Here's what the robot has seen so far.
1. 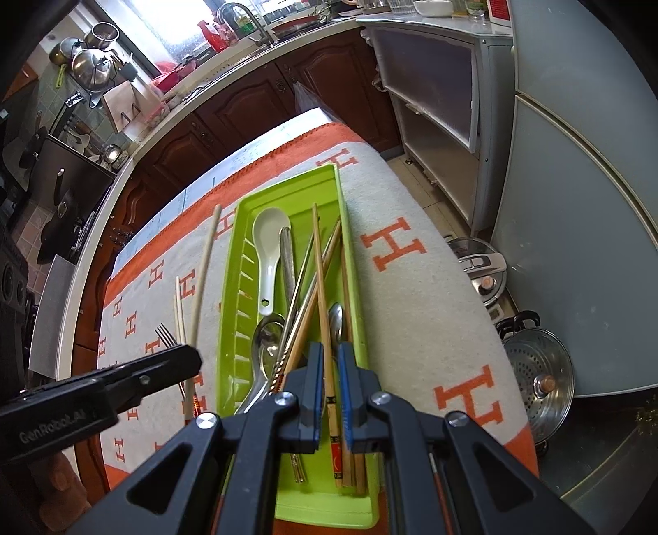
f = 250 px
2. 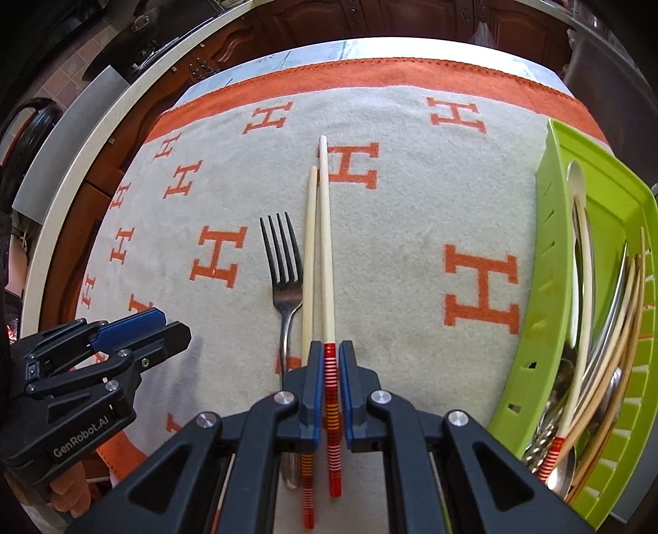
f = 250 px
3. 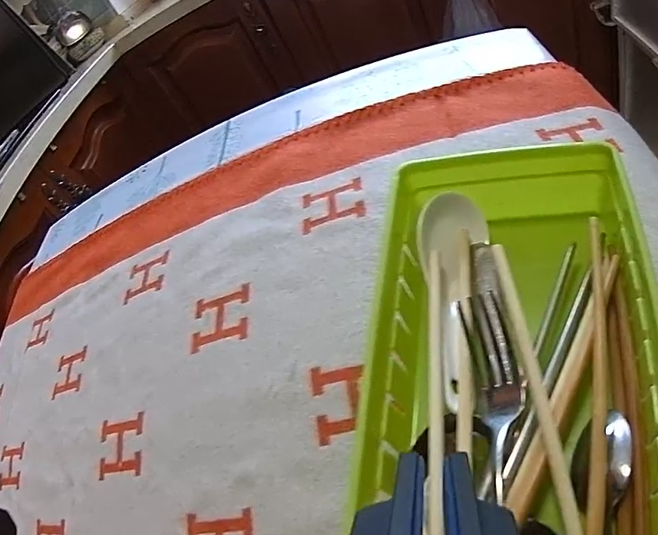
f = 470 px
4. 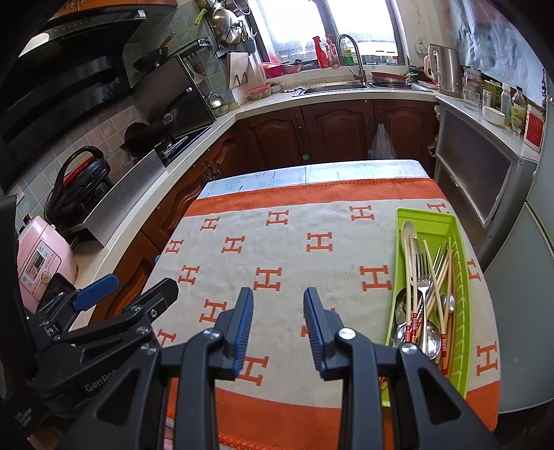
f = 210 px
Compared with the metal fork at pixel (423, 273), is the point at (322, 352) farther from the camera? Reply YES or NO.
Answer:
NO
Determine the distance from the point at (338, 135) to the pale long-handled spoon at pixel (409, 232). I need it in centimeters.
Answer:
85.9 centimeters
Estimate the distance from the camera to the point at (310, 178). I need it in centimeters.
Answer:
52.7 centimeters
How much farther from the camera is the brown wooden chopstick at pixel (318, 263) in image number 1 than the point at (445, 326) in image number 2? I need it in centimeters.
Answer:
8.5 centimeters
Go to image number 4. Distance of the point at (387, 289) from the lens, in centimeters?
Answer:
27.6 centimeters
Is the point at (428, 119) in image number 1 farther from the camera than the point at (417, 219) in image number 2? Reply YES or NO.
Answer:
YES
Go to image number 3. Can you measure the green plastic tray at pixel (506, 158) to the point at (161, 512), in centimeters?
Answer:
27.6 centimeters
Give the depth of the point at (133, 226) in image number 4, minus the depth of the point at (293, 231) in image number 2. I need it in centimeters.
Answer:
30.3 centimeters
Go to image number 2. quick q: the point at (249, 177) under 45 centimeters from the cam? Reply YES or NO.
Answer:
YES
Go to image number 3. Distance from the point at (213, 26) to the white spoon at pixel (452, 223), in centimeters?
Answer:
92.1 centimeters
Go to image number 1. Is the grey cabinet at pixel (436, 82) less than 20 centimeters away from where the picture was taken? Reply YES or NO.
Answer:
NO
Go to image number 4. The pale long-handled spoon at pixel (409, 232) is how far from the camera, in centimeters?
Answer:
30.8 centimeters
